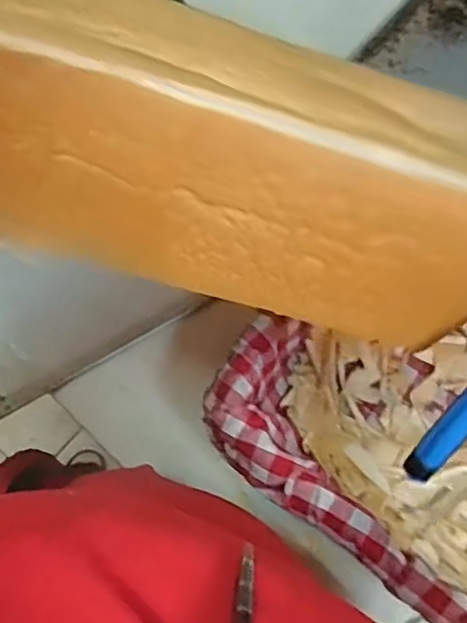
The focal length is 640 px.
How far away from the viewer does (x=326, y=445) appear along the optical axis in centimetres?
56.5

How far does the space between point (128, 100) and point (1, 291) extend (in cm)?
36.2

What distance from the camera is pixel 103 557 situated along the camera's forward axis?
0.241 m

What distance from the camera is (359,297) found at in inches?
14.18

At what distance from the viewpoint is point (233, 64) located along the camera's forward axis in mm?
301

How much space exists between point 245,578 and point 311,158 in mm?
181

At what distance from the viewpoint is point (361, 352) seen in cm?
61.3

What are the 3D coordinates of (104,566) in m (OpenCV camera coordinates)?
(-0.050, 0.096, 0.238)

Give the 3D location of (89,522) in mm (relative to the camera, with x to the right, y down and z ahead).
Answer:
(-59, 85, 253)

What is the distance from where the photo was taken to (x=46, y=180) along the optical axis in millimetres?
290

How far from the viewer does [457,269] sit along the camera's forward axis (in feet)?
1.129

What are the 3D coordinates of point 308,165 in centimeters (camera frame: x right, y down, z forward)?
(3.2, -6.6, 29.5)

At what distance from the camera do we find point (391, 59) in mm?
717

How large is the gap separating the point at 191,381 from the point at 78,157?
1.133 feet

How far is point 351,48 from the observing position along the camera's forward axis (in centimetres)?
72.6

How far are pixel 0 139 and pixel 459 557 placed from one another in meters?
0.478

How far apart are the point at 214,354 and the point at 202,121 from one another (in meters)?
0.352

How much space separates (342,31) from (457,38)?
120 millimetres
